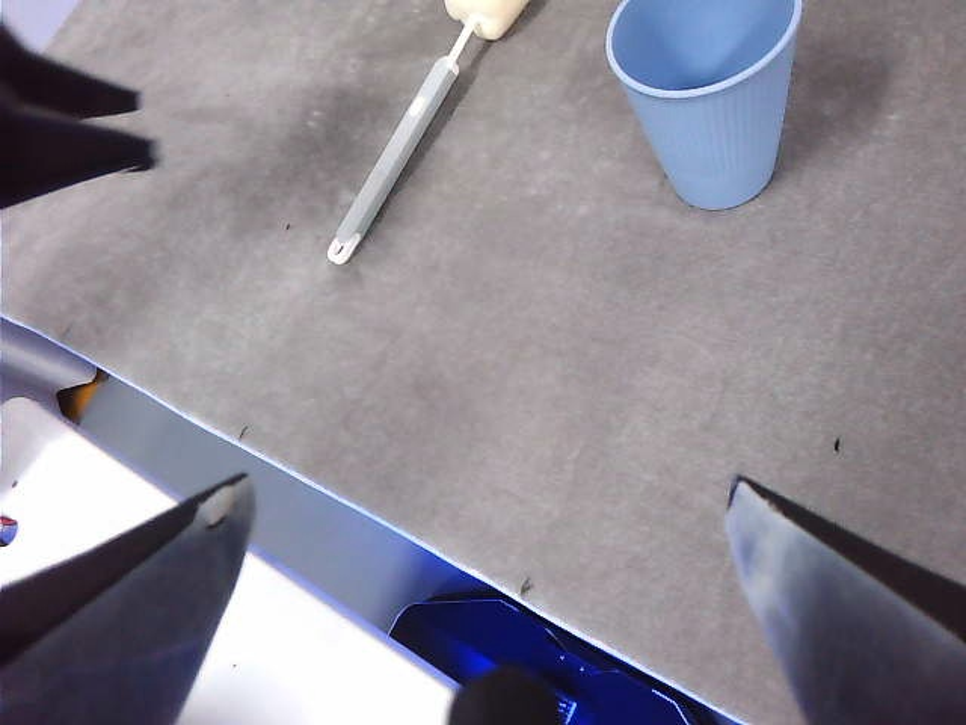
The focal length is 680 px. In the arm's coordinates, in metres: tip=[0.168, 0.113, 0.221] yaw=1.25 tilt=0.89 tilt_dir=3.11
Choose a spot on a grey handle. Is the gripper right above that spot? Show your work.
Grey handle: at (438, 83)
Where the gripper would land: (645, 620)
Error right in the image ≈ -0.108 m
Error up in the image ≈ 0.355 m
Image right, in the arm's axes = (cos(yaw), sin(yaw)) = (cos(1.25), sin(1.25)) = (0.315, 0.949)
Image up, in the arm's axes = (-sin(yaw), cos(yaw)) = (-0.949, 0.315)
Move = error right × image right + error up × image up = -0.108 × (0.315, 0.949) + 0.355 × (-0.949, 0.315) = (-0.371, 0.009) m
Goal = tip + move = (0.168, 0.113) + (-0.371, 0.009) = (-0.203, 0.122) m
Length of the move = √((-0.371)² + 0.009²) = 0.371 m
Lined up (within 0.02 m)? 0.371 ≥ 0.02, so no
